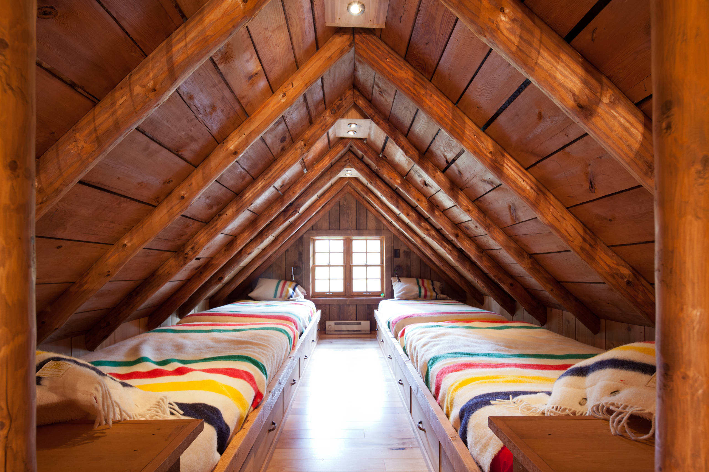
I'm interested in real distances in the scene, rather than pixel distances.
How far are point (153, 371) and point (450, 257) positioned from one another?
2.64 metres

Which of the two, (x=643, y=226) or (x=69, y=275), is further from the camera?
(x=69, y=275)

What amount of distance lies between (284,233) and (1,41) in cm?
367

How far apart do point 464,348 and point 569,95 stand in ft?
5.00

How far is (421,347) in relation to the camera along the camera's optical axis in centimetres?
233

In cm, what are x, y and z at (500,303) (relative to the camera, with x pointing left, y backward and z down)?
(-140, -353, 64)

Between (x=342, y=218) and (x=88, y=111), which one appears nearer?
(x=88, y=111)

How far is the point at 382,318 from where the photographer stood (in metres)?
4.24

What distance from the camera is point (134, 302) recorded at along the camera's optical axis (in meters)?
2.34

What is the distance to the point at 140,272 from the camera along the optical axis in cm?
220

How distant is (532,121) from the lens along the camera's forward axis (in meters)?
1.40

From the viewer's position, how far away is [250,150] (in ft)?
6.68

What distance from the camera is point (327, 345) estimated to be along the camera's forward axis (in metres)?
4.64

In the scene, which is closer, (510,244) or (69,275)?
(69,275)

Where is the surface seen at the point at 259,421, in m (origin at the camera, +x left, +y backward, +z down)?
(0.43, -1.66, 0.83)

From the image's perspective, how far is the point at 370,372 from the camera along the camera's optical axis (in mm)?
3605

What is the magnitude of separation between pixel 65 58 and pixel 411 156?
1.70 meters

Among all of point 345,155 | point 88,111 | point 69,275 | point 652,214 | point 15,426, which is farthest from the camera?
point 345,155

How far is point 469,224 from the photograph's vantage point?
2627 millimetres

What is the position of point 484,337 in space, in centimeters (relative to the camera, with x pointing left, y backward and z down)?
(-86, -244, 68)

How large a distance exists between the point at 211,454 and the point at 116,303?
160 cm

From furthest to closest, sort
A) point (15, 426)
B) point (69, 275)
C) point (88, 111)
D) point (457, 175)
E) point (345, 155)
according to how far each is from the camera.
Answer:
point (345, 155) > point (457, 175) > point (69, 275) > point (88, 111) > point (15, 426)

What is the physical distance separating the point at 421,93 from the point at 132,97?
3.74 ft
